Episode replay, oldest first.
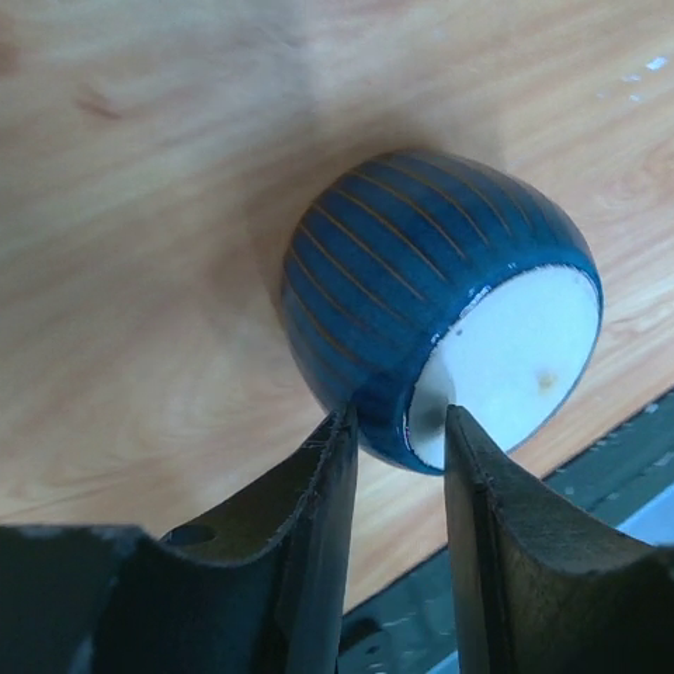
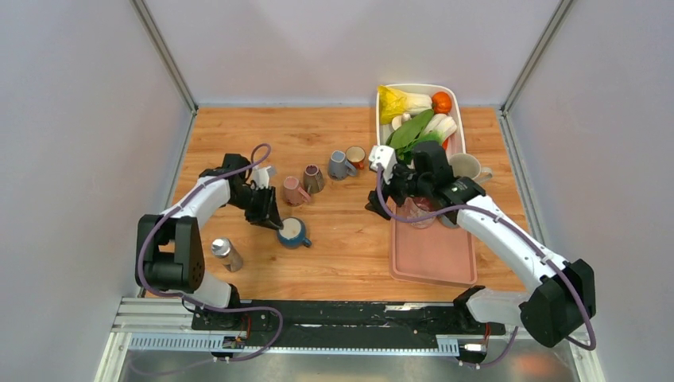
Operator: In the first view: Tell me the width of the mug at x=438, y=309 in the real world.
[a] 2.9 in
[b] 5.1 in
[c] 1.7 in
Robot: a
